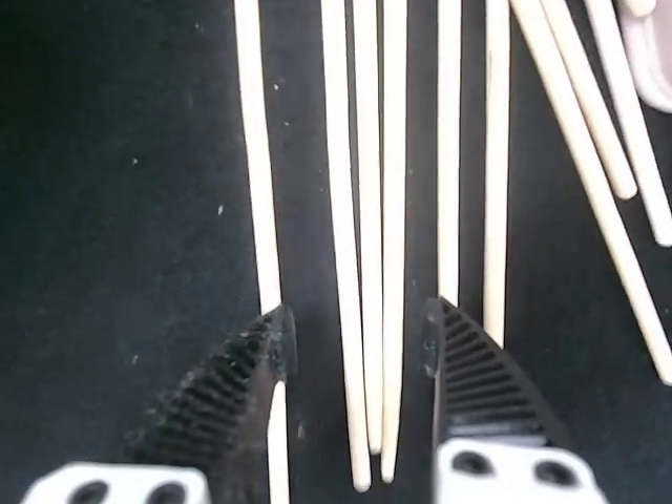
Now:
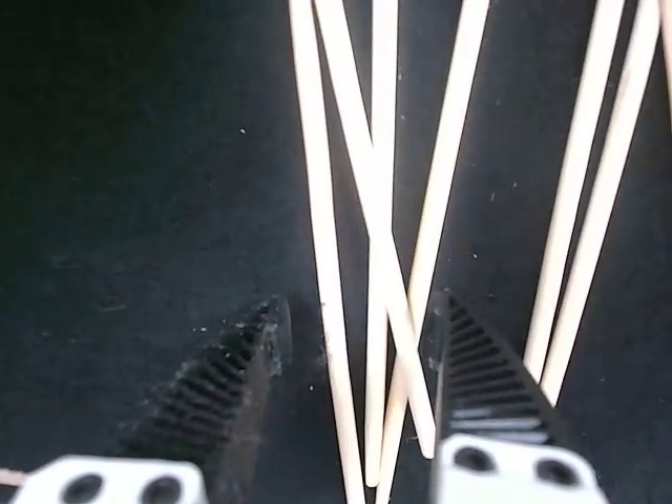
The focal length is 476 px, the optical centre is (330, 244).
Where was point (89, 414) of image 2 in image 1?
[34, 454]
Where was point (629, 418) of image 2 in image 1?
[579, 380]
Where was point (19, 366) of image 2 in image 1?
out of view
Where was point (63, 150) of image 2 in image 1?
out of view
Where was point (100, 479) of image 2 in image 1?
on the gripper
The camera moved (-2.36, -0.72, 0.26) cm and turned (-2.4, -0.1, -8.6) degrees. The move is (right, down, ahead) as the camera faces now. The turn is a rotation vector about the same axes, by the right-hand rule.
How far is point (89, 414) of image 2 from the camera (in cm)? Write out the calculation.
Match in image 1: (34, 454)
Lens distortion: small
Without the rotation = (34, 454) rotated by (2.4, 0.1, 8.6) degrees = (14, 385)
Disparity in x = 14 - 89 = -75 px
Pixels from centre = 14 - 330 = -316 px
Depth = (focal length × move right - pixels from centre × move ahead) / disparity = (476 × (-2.36) - (-316) × 0.26) / (-75) = (-1123.36 - (-82.16)) / (-75) = -1041.2 / (-75) = 13.9 cm
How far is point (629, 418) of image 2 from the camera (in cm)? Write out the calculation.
Match in image 1: (579, 380)
Lens distortion: small
Without the rotation = (579, 380) rotated by (2.4, 0.1, 8.6) degrees = (556, 394)
Disparity in x = 556 - 629 = -73 px
Pixels from centre = 556 - 330 = 226 px
Depth = (focal length × move right - pixels from centre × move ahead) / disparity = (476 × (-2.36) - 226 × 0.26) / (-73) = (-1123.36 - 58.76) / (-73) = -1182.12 / (-73) = 16.2 cm
